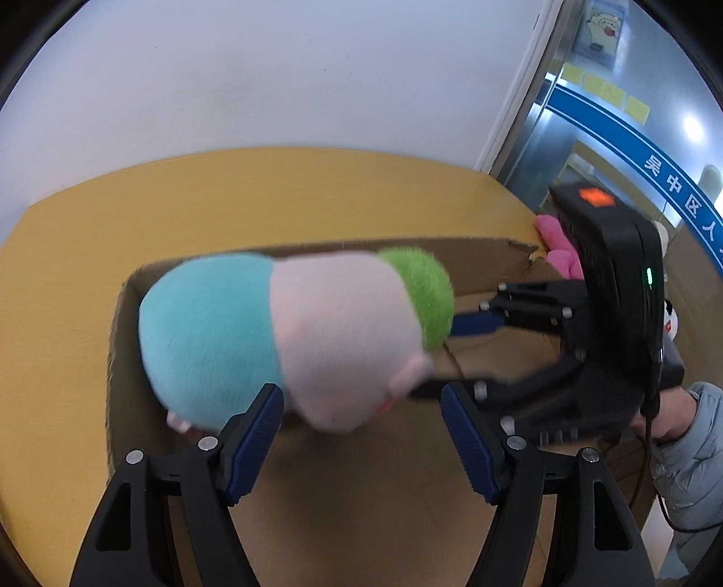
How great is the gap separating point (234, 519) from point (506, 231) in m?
0.61

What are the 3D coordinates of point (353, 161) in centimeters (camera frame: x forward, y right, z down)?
(52.1, -1.9, -31.4)

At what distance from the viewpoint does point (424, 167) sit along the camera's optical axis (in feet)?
2.03

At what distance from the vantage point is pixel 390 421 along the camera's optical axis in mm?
200

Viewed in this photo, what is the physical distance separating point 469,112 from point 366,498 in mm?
858

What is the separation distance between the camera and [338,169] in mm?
477

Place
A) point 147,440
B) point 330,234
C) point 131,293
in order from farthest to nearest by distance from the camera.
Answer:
point 330,234 > point 131,293 > point 147,440

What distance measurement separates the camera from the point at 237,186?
1.197ft

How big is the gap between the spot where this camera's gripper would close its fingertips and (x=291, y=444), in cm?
8.5

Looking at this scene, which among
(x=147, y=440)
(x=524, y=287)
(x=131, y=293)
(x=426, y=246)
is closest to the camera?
(x=147, y=440)

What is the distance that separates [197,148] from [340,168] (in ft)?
1.02

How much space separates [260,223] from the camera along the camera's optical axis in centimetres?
31.6

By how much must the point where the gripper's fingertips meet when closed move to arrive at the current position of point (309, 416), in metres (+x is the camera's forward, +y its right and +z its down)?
(0.006, -0.027, 0.020)

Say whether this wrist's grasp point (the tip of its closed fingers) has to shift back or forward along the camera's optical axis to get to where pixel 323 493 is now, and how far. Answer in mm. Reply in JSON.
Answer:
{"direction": "forward", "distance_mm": 25}

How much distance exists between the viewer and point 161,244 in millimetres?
255

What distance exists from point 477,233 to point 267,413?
18.30 inches

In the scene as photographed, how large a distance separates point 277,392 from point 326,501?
10.4cm

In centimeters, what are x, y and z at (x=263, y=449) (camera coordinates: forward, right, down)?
(8.6, -3.5, 4.9)

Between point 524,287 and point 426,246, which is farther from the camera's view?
point 426,246

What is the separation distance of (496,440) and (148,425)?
18.0 centimetres

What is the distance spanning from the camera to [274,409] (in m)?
0.10

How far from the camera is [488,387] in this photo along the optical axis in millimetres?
141

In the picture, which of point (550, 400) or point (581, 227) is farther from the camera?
point (550, 400)

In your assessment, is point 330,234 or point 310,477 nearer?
point 310,477

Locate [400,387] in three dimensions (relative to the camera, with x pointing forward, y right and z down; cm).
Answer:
(13.7, 1.9, 3.8)

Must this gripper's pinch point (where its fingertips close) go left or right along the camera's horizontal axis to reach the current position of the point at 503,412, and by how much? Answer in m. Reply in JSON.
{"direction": "right", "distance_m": 0.077}

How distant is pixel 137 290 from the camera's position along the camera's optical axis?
146 mm
